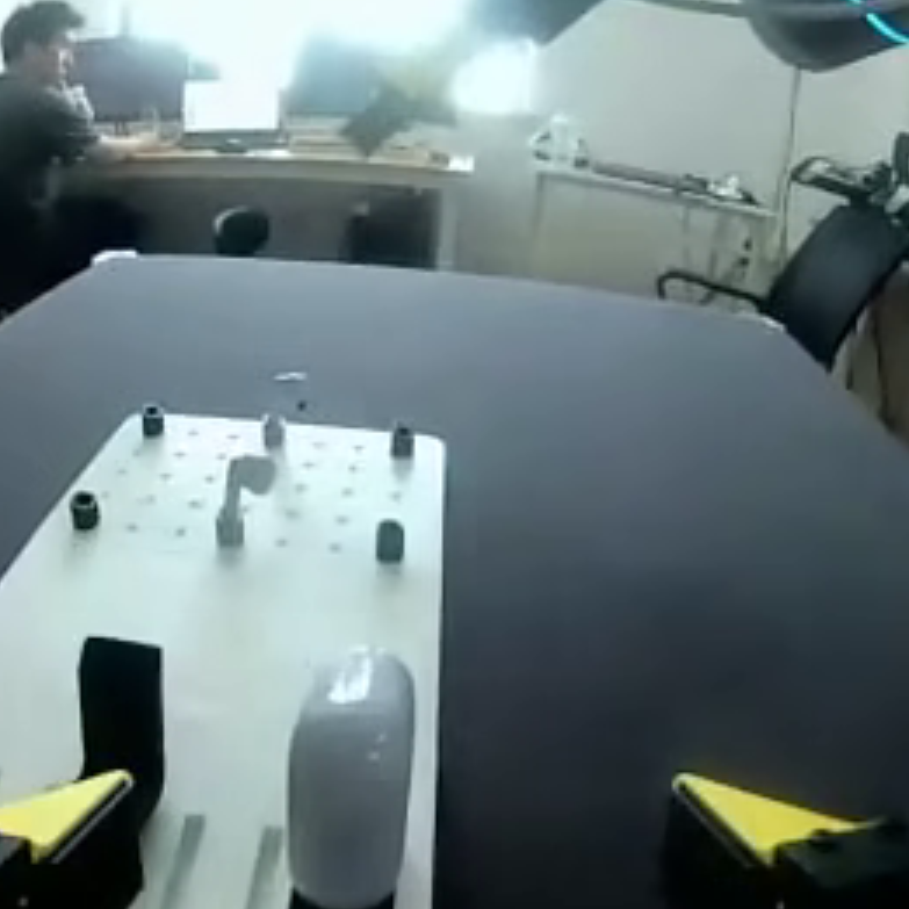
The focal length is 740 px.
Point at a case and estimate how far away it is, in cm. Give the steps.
Location: (356, 764)
Endpoints: (291, 777), (409, 785)
Size in the image = √((409 − 291)² + (785 − 777)²) = 118 px
Physical size ≈ 2.1 cm
Distance from the camera = focal length × physical size / size in the image = 740 × 2.1 / 118 = 13.2 cm
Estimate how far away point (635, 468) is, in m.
0.356
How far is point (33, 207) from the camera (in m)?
1.645
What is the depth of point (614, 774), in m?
0.194
